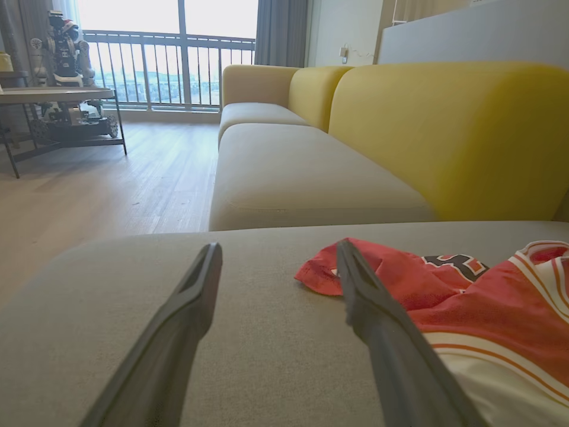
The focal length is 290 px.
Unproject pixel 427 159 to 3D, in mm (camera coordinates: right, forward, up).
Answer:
(409, 844, 155)

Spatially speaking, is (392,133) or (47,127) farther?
(47,127)

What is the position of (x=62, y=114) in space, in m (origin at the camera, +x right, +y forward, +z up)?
(-1.913, 2.439, 0.856)

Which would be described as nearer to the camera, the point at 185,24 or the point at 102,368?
the point at 102,368

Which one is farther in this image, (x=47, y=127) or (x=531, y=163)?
(x=47, y=127)

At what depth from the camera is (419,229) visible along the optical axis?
0.522 m

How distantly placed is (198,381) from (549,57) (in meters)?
1.143

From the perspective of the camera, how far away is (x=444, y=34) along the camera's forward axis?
4.038 ft

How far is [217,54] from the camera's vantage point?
358.7 cm

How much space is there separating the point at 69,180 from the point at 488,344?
2.039m

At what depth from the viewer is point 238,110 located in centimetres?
211.0

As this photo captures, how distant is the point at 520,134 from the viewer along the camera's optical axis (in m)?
0.670

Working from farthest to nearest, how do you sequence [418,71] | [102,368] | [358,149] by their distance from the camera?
[358,149]
[418,71]
[102,368]

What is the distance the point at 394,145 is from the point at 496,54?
45.0cm

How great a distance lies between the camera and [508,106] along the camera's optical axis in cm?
65.4

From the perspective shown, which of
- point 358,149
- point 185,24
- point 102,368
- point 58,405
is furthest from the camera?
point 185,24

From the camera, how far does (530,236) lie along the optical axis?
0.529 m

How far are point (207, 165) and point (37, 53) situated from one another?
1628 millimetres

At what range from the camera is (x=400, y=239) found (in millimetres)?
474

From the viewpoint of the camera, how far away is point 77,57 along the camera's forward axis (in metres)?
2.346

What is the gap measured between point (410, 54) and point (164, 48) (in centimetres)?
311.6

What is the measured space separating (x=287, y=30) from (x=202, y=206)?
9.406 feet

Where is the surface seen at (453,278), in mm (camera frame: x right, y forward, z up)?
(165, 282, -63)
